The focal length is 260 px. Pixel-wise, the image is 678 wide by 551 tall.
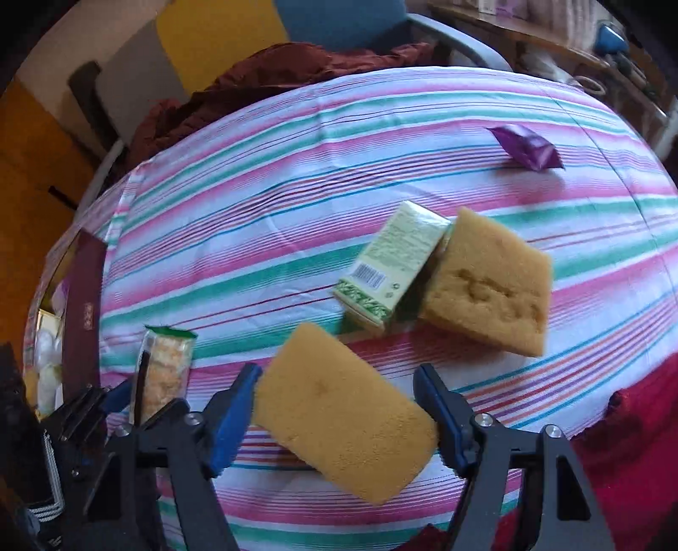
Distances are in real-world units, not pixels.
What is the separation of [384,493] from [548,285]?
127 mm

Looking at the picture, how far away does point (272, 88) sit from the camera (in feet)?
0.997

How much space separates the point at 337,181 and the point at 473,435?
0.193 m

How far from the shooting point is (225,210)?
0.216 meters

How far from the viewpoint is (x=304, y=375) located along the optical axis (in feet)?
0.341

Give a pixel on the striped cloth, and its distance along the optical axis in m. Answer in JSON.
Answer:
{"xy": [263, 229], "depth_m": 0.195}

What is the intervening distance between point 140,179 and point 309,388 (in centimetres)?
47.0

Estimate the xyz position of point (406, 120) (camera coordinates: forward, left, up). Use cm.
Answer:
(20.6, -6.8, 17.3)

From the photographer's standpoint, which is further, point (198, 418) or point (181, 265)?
point (181, 265)

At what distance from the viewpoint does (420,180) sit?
17.8 cm

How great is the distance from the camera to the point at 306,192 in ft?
0.650

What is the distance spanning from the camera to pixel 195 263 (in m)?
0.202

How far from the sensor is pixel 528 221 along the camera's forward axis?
0.148m

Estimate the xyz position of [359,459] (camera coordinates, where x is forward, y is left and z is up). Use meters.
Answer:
(0.083, -0.008, -0.060)

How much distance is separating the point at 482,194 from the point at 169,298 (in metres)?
0.271

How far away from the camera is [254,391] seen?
0.104 metres

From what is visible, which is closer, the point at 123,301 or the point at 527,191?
the point at 527,191

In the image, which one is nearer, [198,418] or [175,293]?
[198,418]
